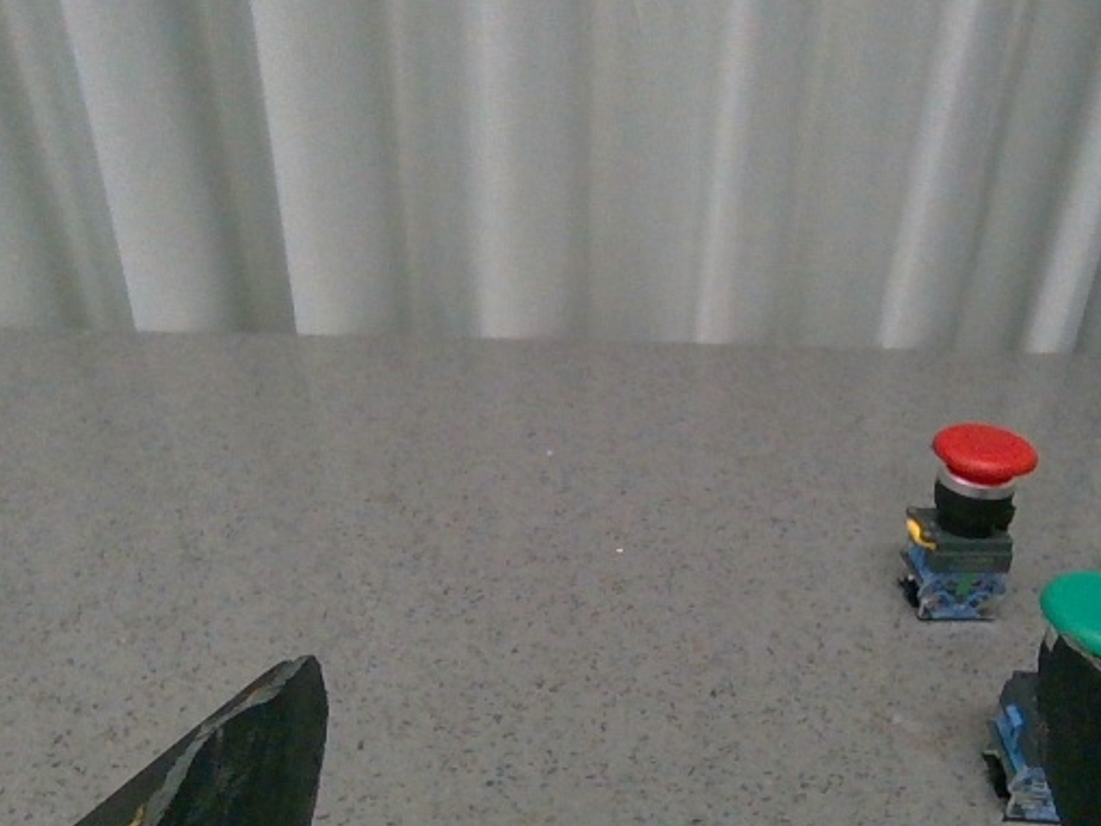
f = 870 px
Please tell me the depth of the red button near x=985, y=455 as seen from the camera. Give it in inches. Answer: Its depth is about 12.9 inches.
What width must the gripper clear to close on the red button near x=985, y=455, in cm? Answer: The red button near x=985, y=455: about 3.7 centimeters.
